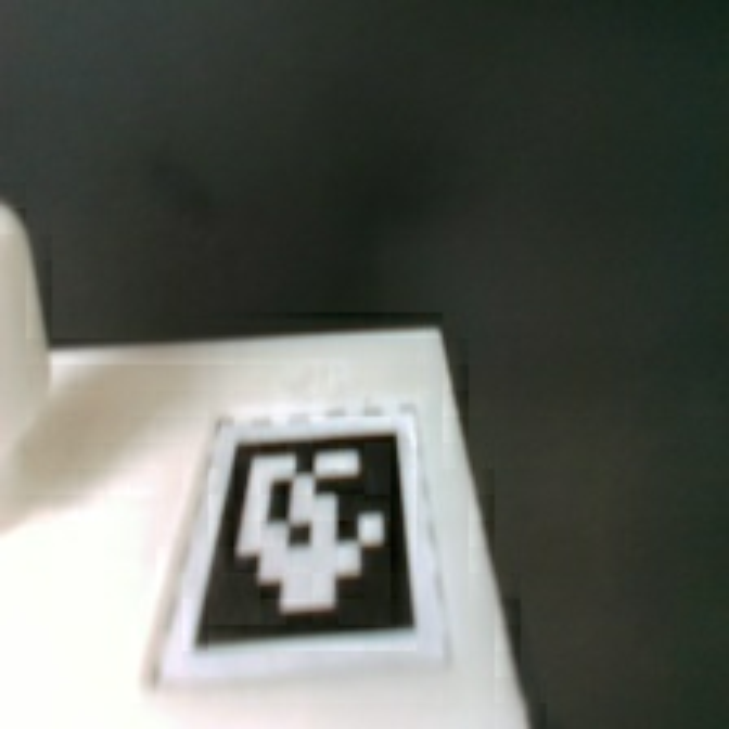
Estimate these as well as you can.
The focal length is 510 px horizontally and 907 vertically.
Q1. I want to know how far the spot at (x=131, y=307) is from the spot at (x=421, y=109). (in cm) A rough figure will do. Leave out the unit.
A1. 7

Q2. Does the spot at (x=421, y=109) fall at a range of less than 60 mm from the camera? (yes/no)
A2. No

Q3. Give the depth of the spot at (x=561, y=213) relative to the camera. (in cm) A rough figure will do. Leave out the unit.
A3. 11

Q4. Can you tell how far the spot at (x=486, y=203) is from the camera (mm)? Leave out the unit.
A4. 114

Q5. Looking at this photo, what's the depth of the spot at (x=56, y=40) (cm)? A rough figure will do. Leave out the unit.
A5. 11

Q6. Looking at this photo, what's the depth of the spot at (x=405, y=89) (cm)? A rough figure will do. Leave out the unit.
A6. 11

